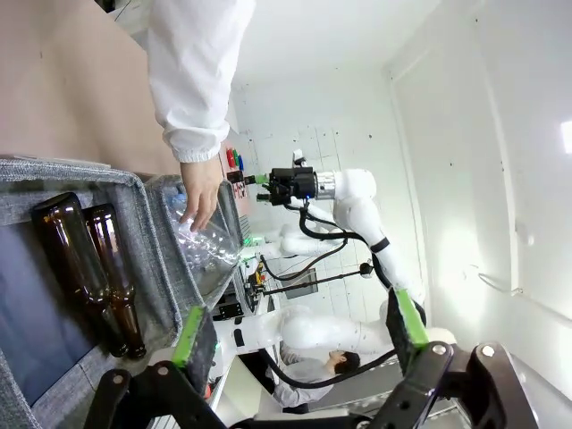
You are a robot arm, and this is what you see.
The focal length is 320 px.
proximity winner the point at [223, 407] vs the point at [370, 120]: The point at [223, 407]
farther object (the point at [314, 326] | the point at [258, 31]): The point at [258, 31]
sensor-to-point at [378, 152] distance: 11.9 ft
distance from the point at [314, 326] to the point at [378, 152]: 10.1 ft
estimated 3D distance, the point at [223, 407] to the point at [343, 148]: 10.5 ft
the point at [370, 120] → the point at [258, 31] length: 5.7 ft
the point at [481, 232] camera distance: 7.8 ft
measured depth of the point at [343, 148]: 12.0 ft
